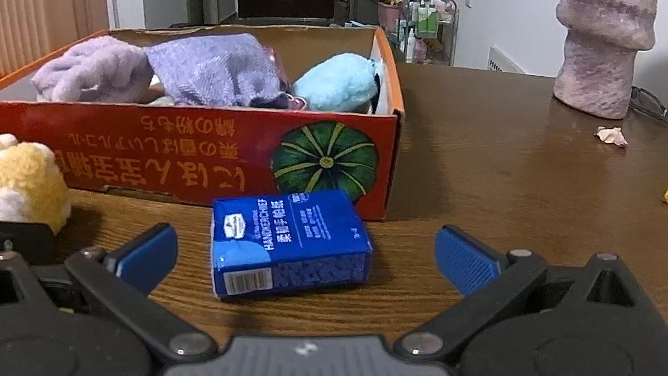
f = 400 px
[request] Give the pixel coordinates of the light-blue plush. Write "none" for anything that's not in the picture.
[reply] [336, 82]
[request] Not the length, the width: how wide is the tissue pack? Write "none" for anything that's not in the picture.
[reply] 7.4 centimetres.
